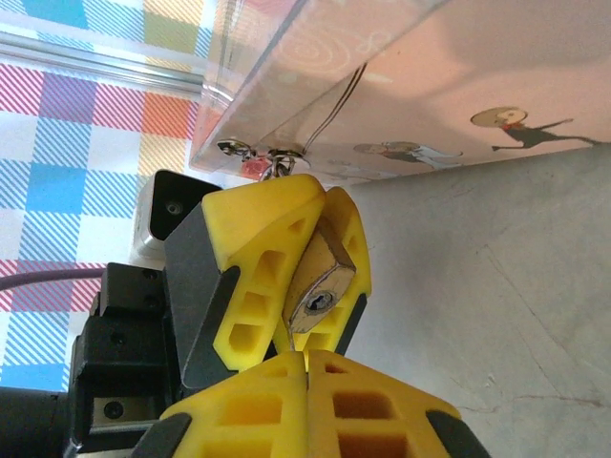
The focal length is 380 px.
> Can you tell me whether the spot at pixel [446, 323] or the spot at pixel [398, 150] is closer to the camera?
The spot at pixel [398, 150]
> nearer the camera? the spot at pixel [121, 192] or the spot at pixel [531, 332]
The spot at pixel [531, 332]
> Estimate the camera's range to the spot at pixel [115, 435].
11.5 cm
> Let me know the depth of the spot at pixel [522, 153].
11.8 cm
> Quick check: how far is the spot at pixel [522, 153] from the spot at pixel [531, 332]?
5.8 cm
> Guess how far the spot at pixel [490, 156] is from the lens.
12.7 cm
